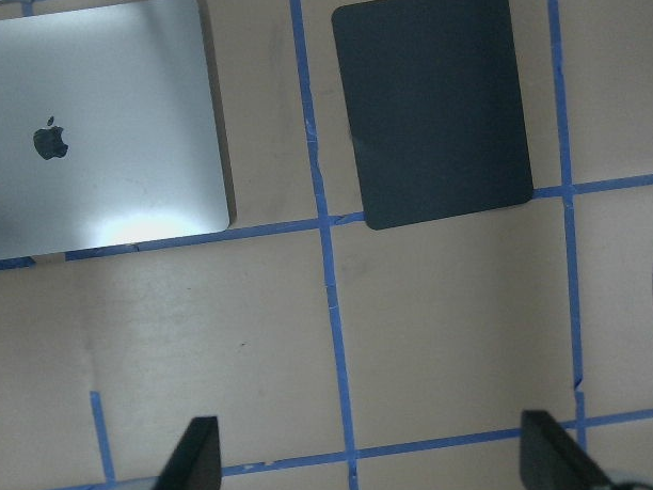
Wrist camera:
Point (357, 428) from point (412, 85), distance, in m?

around 0.342 m

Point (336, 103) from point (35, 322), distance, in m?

around 0.362 m

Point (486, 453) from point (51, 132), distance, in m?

around 0.531 m

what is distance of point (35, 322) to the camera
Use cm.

around 48.7 cm

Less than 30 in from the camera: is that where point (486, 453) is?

yes

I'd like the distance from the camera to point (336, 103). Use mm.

around 466 mm

